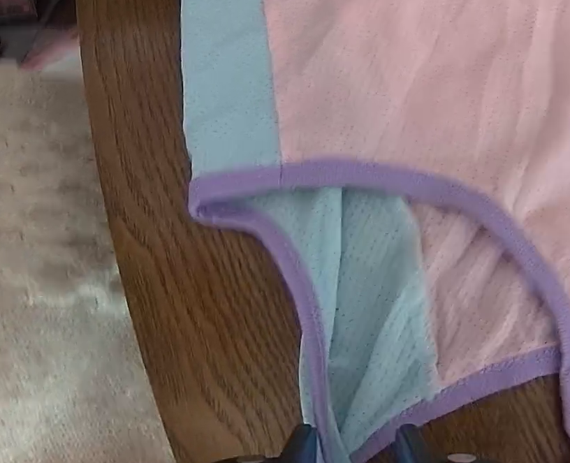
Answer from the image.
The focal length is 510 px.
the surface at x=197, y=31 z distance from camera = 25 centimeters.
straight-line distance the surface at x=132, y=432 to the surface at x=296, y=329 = 11 centimeters.
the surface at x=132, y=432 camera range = 24 centimeters.
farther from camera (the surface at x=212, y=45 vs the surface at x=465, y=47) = The surface at x=212, y=45.
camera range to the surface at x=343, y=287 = 19 centimeters.
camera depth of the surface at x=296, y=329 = 20 centimeters.
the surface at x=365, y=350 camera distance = 18 centimeters.
